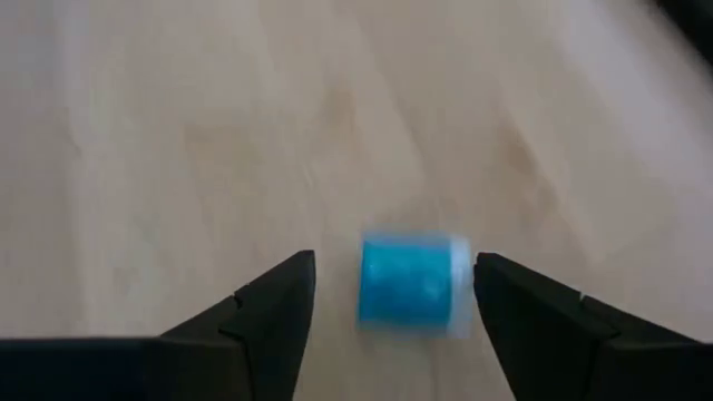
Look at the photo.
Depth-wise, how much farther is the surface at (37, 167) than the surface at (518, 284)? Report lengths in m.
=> 0.055
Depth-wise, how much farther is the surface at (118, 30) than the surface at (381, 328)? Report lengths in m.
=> 0.038
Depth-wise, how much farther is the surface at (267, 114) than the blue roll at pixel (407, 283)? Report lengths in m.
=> 0.048
